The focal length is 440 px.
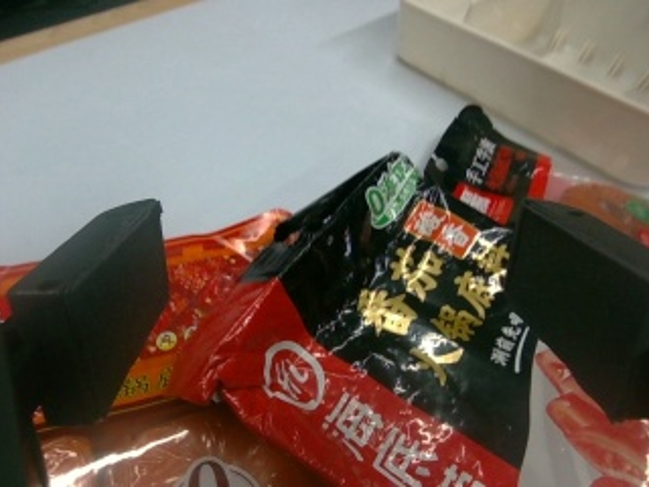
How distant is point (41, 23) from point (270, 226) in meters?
1.998

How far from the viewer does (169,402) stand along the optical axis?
0.530 feet

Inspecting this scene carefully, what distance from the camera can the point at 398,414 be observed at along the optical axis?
152 millimetres

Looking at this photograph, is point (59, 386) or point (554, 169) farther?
point (554, 169)

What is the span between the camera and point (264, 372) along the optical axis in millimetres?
149

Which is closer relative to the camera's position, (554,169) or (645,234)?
(645,234)

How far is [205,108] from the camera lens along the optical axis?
11.86 inches

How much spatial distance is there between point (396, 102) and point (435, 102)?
0.095 feet

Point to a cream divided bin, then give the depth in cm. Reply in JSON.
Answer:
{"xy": [591, 92], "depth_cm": 25.6}

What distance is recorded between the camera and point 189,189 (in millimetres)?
251

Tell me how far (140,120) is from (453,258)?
0.220 meters

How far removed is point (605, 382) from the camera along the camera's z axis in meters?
0.080

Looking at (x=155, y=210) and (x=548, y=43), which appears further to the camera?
(x=548, y=43)

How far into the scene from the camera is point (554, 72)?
26.5 cm

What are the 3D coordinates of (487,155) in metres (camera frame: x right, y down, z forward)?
(0.101, -0.055, 0.275)

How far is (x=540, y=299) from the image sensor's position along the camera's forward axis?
9.3cm

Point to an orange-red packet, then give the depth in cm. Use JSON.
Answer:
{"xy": [205, 252], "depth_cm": 21.4}

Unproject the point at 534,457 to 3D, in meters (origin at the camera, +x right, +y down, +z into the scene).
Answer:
(0.082, 0.084, 0.174)

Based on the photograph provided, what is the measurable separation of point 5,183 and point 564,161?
0.341 meters
